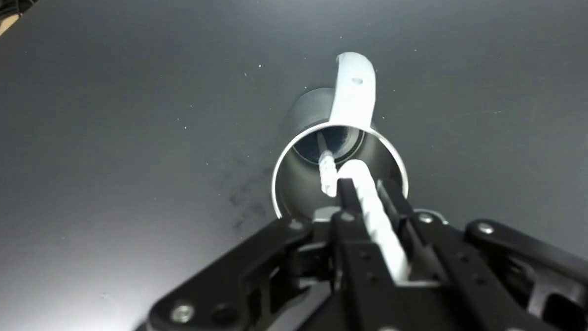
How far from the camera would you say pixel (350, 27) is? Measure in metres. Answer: Somewhere near 0.418m.
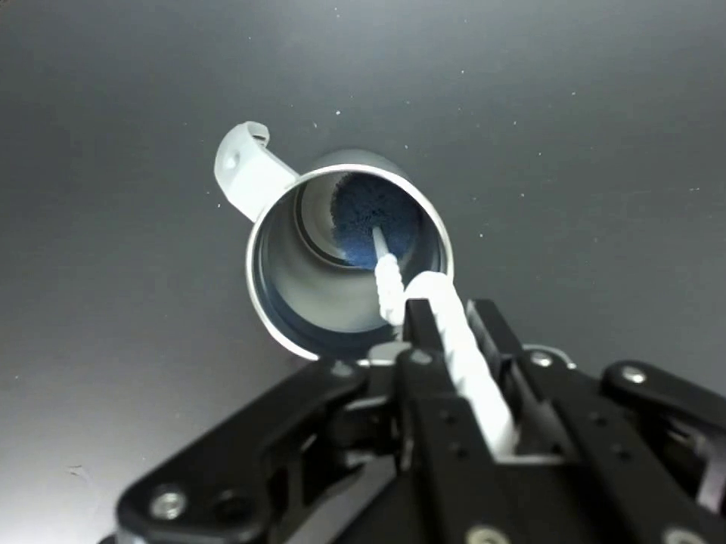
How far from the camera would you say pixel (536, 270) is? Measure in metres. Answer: Somewhere near 0.469m.
